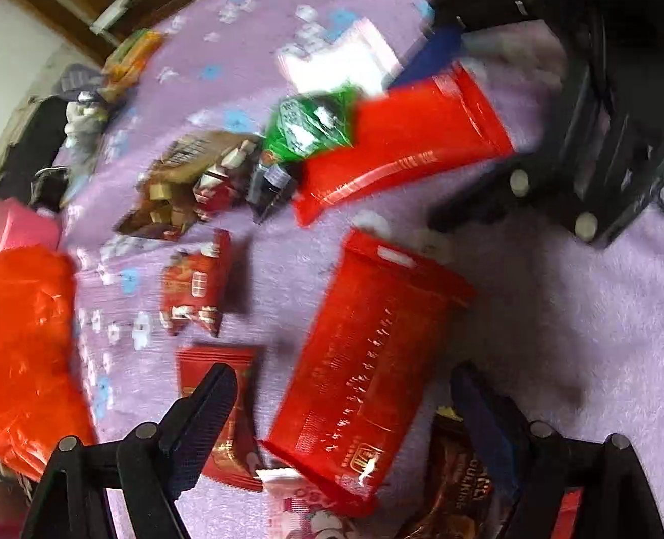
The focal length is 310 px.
Prompt: I need to know: is the pink bear-print packet at pixel (x=308, y=531) nearer the camera than the point at (x=279, y=41) is?
Response: Yep.

Prompt: Who's closer to the camera, the point at (x=550, y=299) or the point at (x=487, y=501)?
Response: The point at (x=487, y=501).

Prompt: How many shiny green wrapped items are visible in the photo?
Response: Just one.

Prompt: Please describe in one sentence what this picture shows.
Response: Several wrapped snacks or sweets, many in red packaging, lie on a purple floral cloth, with black gripper parts visible at the edges.

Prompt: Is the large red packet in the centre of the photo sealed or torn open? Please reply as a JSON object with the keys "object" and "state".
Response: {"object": "large red packet in the centre", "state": "sealed"}

